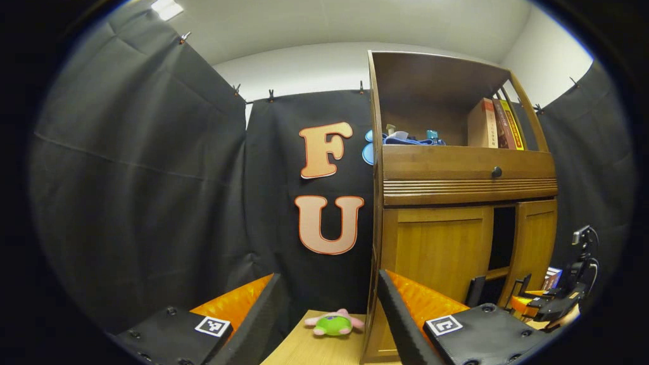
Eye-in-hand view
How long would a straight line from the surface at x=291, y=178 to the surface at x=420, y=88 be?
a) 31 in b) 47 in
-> a
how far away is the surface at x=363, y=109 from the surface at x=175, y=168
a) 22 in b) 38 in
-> b
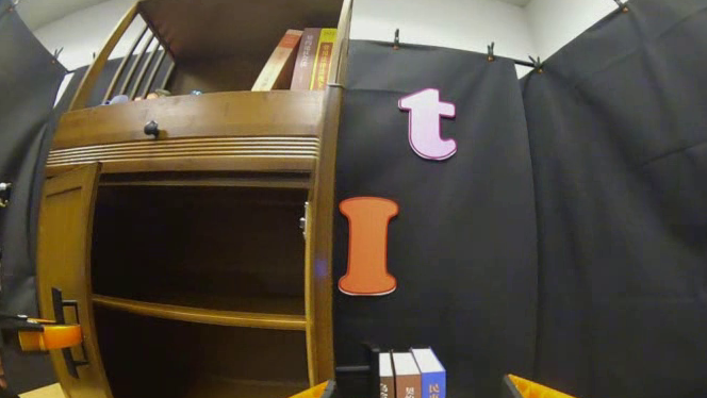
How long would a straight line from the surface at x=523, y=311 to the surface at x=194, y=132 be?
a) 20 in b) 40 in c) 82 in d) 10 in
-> b
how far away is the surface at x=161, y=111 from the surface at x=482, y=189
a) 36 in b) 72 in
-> a
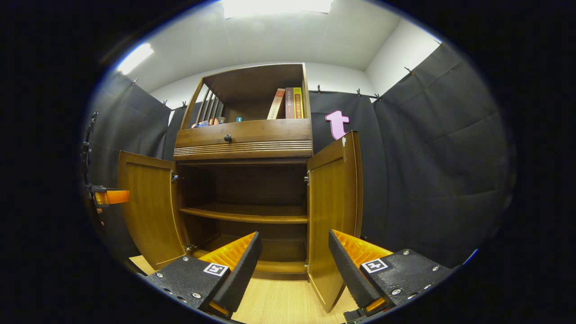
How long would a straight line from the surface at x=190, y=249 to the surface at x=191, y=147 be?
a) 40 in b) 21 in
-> b
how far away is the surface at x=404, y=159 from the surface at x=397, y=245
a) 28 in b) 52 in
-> a
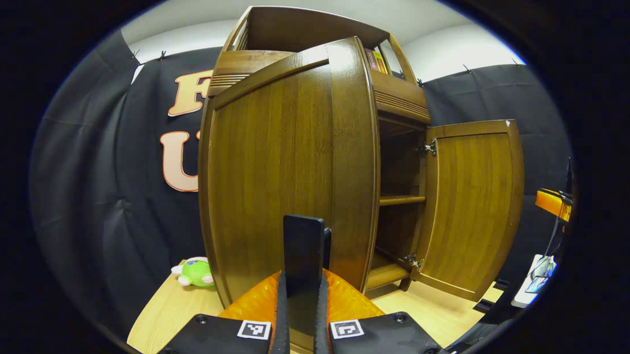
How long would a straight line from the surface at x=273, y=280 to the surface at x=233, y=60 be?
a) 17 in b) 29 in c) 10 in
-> a
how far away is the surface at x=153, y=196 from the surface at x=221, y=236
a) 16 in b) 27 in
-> b
